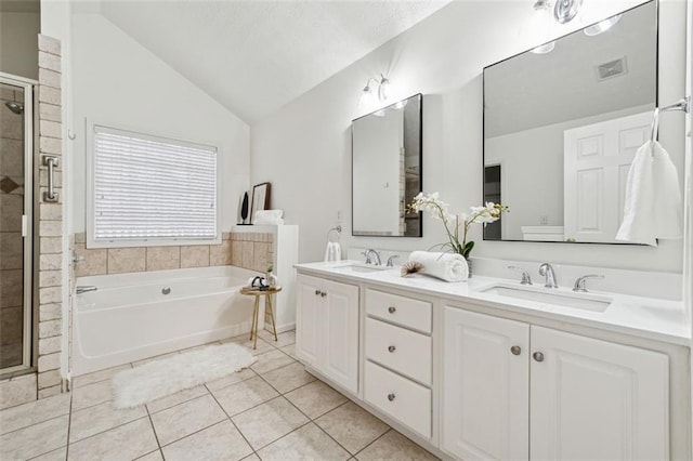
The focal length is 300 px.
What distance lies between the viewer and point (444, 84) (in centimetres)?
203

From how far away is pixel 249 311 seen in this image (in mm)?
3170

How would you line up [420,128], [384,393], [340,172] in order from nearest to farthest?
[384,393] → [420,128] → [340,172]

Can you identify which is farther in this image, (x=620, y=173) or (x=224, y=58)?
(x=224, y=58)

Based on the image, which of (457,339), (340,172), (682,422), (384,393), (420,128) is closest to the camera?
(682,422)

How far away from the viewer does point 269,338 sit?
9.85 feet

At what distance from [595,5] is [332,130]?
1983 mm

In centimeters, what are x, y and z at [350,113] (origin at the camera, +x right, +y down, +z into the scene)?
(3, -108, 273)

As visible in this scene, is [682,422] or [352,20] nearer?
[682,422]

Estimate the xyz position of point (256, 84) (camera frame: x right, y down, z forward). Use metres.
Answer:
(-1.03, -1.65, 3.38)

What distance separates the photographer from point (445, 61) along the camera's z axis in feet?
6.62

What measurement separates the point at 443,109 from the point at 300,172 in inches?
68.6

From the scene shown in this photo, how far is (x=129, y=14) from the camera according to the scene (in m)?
3.03

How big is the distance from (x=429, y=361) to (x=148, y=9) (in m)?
3.91

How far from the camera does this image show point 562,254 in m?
1.52

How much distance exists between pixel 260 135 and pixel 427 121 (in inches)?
102

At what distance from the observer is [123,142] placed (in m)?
3.34

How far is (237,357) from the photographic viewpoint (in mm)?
2523

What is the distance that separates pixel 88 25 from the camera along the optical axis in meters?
3.11

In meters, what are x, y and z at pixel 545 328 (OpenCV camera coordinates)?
(0.72, 0.35, 1.07)

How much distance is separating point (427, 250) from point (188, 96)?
3519 mm

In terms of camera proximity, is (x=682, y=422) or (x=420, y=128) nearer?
(x=682, y=422)

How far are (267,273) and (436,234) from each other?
176 centimetres
